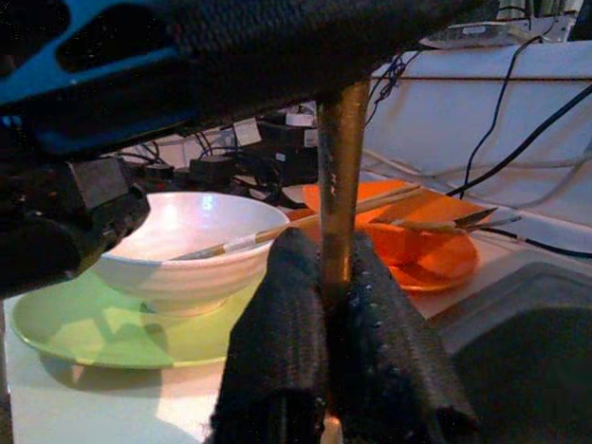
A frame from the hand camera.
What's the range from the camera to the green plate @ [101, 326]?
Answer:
approximately 10.5 inches
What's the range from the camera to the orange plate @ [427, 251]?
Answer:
approximately 15.0 inches
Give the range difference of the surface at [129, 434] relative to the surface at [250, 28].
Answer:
approximately 5.9 inches
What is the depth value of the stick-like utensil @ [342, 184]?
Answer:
approximately 2.5 inches
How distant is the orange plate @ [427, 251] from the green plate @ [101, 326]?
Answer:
approximately 11.6 inches
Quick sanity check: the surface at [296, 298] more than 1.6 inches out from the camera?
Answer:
yep
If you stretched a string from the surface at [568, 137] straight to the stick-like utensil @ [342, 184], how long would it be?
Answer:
approximately 18.8 inches
